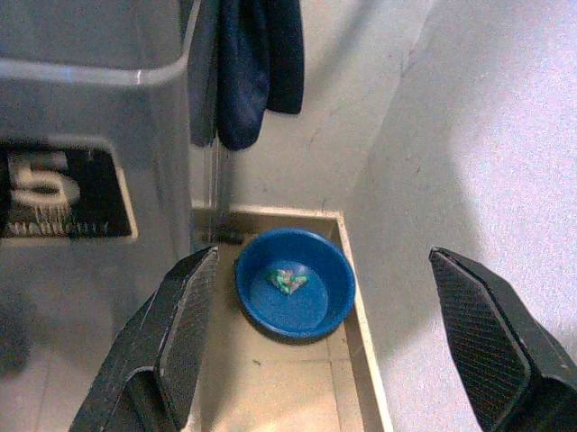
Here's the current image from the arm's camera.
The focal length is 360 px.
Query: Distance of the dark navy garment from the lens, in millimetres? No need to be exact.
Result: Roughly 368 mm.
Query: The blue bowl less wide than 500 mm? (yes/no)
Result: Yes.
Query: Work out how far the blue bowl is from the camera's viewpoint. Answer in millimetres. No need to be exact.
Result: Roughly 844 mm.
